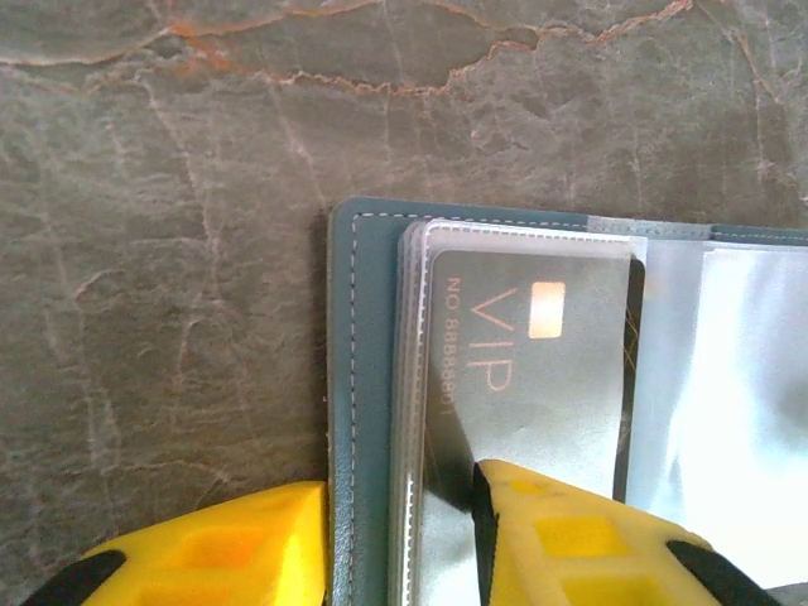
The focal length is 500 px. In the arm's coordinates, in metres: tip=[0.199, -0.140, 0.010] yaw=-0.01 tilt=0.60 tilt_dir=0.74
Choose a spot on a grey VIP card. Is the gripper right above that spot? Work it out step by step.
Grey VIP card: at (530, 379)
Where the gripper would land: (404, 488)
Error right in the picture ≈ 0.026 m
Error up in the picture ≈ 0.018 m
Picture right, in the arm's axes = (cos(yaw), sin(yaw)) = (cos(-0.01), sin(-0.01)) = (1.000, -0.010)
Picture up, in the arm's axes = (-sin(yaw), cos(yaw)) = (0.010, 1.000)
Move = error right * picture right + error up * picture up = 0.026 * (1.000, -0.010) + 0.018 * (0.010, 1.000) = (0.026, 0.018) m
Goal = tip + move = (0.199, -0.140) + (0.026, 0.018) = (0.225, -0.122) m
Length of the move = sqrt(0.026^2 + 0.018^2) = 0.032 m
Lined up (within 0.02 m)? 0.032 >= 0.02, so no
